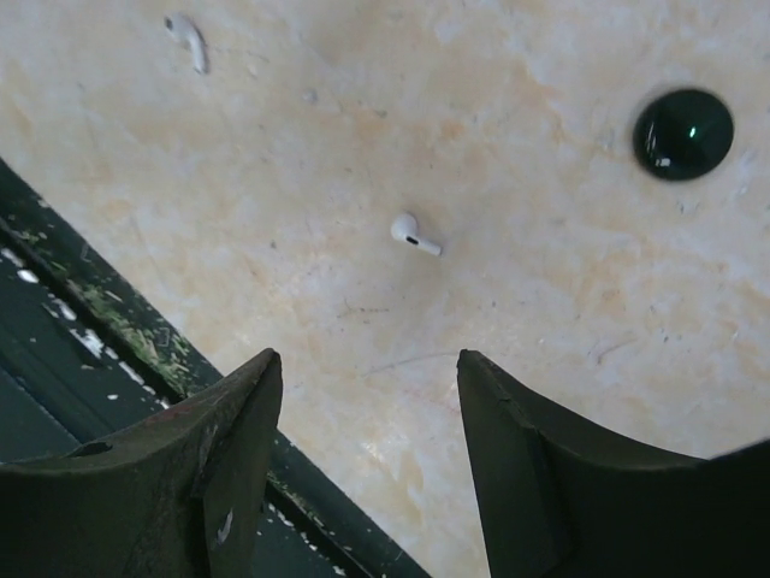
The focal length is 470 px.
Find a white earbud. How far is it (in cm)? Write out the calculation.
Pixel: (404, 225)
Edges: (395, 219), (430, 254)
Size in pixels = √((430 − 395)² + (254 − 219)²) = 49 px
True size ≈ 2.9 cm
Depth = focal length × true size ÷ size in pixels = 470 × 2.9 ÷ 49 = 27.8 cm
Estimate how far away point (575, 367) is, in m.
0.29
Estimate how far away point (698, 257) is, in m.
0.27
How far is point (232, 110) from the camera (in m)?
0.28
